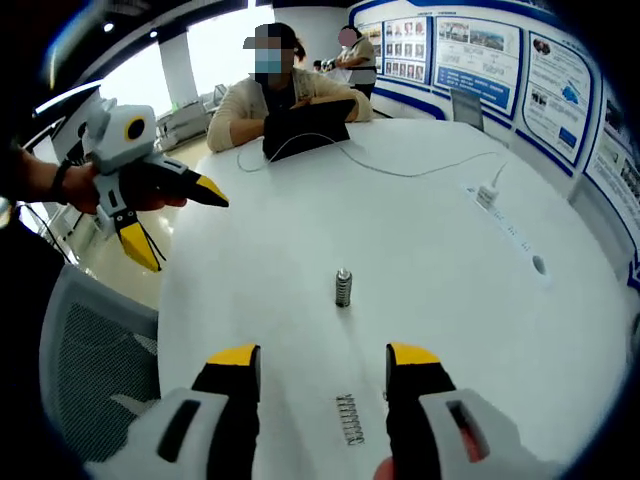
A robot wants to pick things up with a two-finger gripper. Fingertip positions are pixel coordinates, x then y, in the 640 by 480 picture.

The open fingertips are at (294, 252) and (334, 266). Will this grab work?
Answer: No

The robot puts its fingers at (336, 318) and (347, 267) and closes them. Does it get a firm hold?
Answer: Yes

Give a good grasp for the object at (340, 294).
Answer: [[326, 303], [359, 279]]

